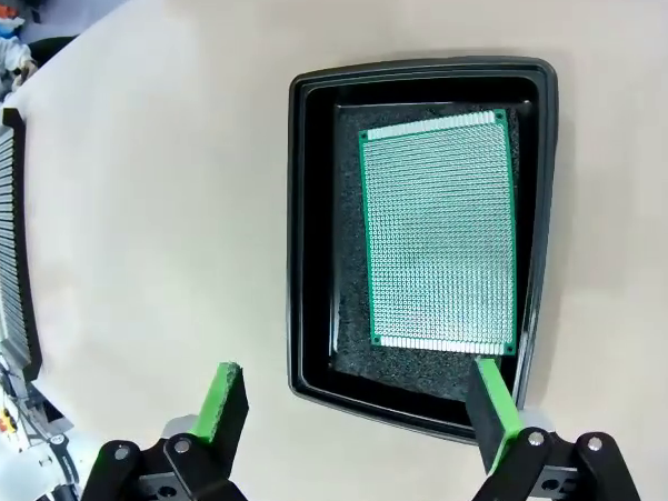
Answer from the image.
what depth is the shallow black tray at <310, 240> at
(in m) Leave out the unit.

0.230

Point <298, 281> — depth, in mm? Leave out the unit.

231

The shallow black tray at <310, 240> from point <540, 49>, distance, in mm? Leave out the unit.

169

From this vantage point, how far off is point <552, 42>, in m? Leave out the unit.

0.171

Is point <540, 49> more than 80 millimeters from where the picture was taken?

yes

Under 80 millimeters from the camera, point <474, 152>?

no

